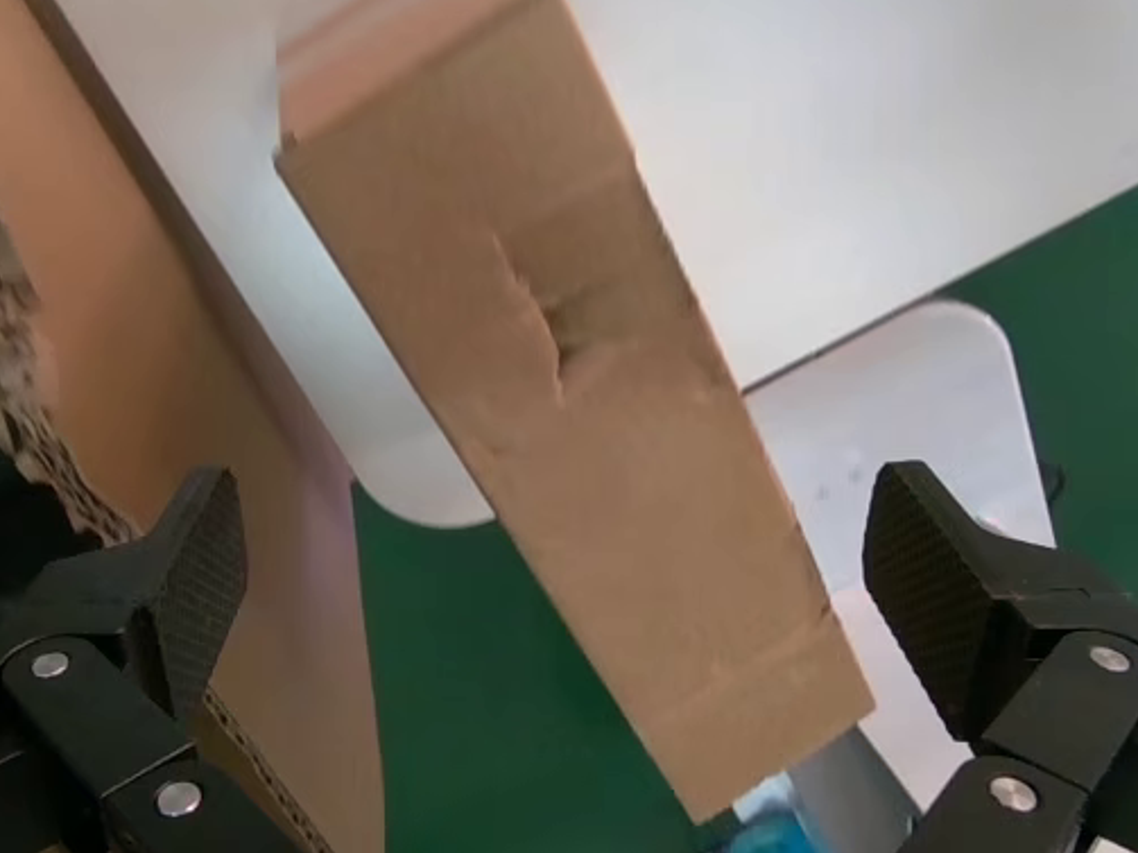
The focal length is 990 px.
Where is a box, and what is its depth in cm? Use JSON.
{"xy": [458, 161], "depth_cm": 15.9}
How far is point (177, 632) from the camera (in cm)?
12.7
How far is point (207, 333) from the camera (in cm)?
37.6
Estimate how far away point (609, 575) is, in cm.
19.8
